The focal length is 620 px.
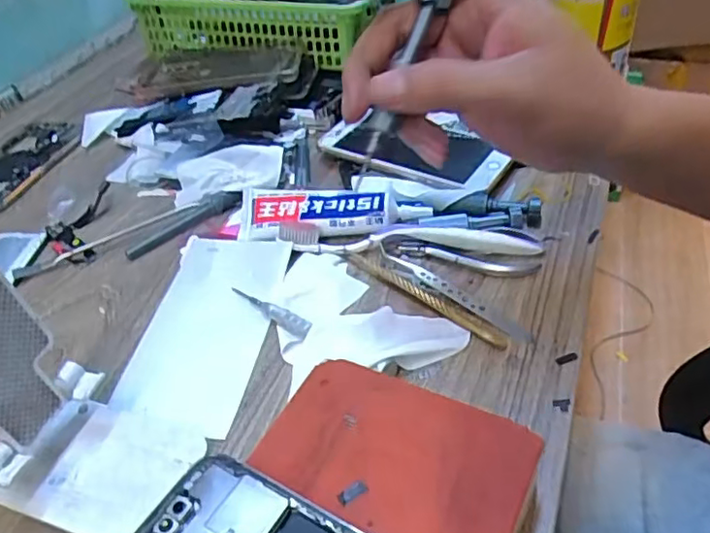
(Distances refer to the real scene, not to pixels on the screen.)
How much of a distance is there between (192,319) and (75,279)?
10.7cm

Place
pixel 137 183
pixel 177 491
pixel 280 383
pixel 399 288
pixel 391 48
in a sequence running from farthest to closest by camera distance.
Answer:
pixel 137 183
pixel 399 288
pixel 280 383
pixel 391 48
pixel 177 491

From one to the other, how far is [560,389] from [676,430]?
22.9cm

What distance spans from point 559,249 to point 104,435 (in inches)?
12.06

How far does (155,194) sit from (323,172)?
14.2 cm

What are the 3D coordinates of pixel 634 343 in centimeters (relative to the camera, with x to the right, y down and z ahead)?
(59.1, 16.2, 131.3)

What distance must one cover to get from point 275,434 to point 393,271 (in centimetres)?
16.1

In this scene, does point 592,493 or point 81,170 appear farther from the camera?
point 81,170

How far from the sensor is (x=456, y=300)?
1.274 feet

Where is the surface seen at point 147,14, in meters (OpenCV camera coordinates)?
(-0.233, -0.284, 0.700)

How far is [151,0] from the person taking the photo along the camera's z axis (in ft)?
2.236

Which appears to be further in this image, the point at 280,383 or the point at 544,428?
the point at 280,383

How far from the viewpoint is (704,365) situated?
1.678 feet

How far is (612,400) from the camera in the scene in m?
1.219

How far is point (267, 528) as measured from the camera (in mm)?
242

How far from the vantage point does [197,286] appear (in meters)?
0.420

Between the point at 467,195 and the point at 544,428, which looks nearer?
the point at 544,428

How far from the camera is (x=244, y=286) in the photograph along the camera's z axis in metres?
0.415

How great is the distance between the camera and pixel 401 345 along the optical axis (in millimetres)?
353

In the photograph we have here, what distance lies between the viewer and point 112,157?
57.7 cm

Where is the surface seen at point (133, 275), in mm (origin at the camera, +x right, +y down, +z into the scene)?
(-157, 6, 440)

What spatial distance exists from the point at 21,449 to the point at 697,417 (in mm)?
478

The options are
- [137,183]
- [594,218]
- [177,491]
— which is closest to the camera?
[177,491]
